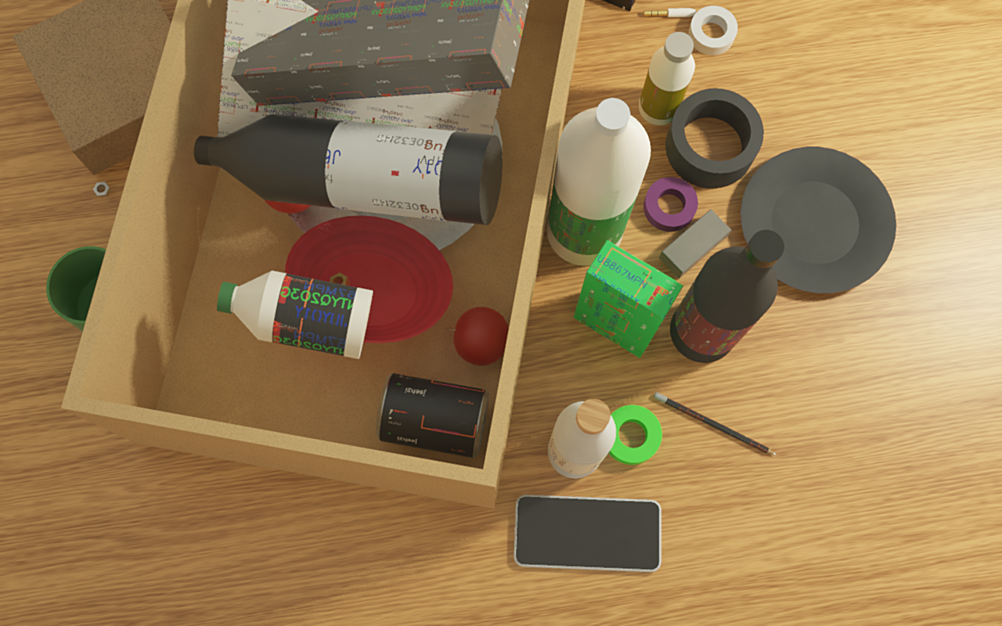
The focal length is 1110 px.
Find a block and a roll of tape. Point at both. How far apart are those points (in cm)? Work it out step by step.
Block: pixel (694, 243), depth ≈ 125.8 cm
Roll of tape: pixel (677, 191), depth ≈ 128.5 cm
Difference across the image ≈ 6.4 cm
Depth difference = 128.5 − 125.8 = 2.7 cm
Straight-line distance = √(difference across the image² + depth difference²) = √(6.4² + 2.7²) = 6.9 cm
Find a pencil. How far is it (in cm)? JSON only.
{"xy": [712, 423], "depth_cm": 122.3}
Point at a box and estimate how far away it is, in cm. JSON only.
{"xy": [98, 73], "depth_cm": 125.7}
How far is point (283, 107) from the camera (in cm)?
114.8
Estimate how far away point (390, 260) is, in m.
1.246
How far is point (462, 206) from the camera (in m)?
1.057
